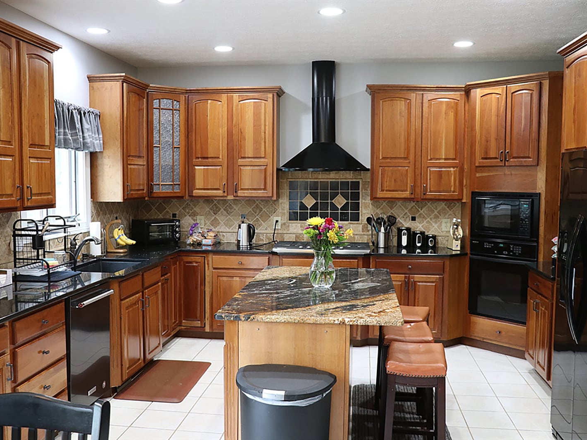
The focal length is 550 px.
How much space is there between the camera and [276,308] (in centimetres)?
290

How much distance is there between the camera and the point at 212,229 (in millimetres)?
5857

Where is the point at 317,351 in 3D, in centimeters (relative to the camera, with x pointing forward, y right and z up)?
(290, 13, -70)

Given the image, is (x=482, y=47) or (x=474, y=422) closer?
(x=474, y=422)

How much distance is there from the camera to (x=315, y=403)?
2565 millimetres

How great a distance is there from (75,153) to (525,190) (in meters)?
4.02

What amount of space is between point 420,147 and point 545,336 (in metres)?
2.11

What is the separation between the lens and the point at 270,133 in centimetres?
548

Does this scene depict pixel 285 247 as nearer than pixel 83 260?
No

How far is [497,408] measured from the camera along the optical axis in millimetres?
3914

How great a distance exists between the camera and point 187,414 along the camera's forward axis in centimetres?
371

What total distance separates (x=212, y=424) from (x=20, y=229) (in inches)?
70.1

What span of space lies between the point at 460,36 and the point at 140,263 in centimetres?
325

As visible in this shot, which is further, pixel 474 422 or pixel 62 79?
pixel 62 79

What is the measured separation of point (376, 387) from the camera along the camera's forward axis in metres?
3.90

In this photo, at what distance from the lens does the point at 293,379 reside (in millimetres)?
2604

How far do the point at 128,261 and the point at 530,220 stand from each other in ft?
11.6

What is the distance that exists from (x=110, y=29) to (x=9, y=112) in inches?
58.8

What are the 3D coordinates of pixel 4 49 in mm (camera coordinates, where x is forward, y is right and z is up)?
(3131, -1675, 991)

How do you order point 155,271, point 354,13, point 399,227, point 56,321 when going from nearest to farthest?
point 56,321, point 354,13, point 155,271, point 399,227

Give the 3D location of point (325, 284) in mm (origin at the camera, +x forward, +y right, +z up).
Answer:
(3423, 199, -402)

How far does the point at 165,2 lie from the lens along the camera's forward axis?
3.65m

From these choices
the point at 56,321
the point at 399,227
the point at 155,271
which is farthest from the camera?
the point at 399,227
